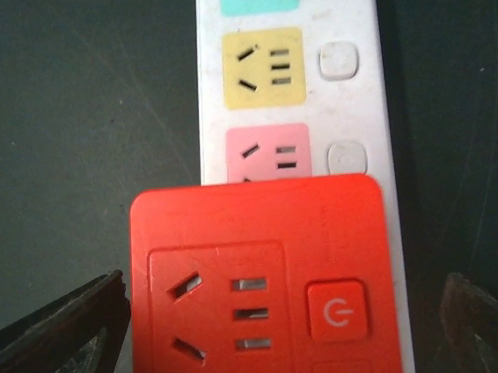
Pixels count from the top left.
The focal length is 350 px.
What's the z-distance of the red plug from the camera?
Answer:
7.7 cm
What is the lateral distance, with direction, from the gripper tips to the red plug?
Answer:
0.5 cm left
